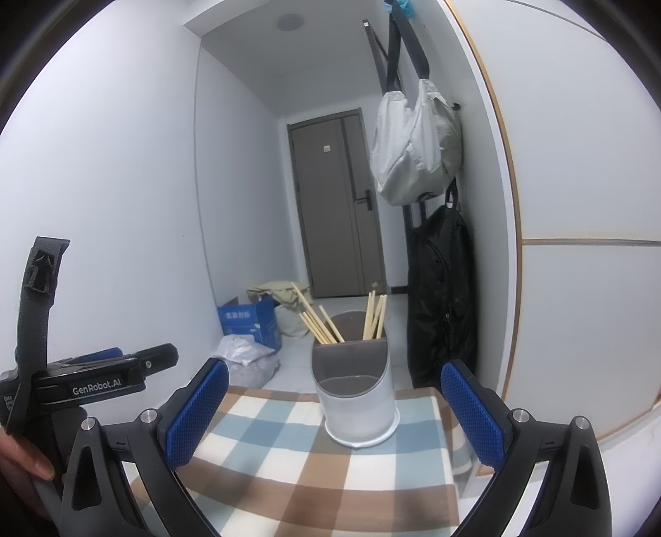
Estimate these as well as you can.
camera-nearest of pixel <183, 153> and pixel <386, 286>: pixel <183, 153>
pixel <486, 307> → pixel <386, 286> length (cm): 205
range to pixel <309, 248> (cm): 256
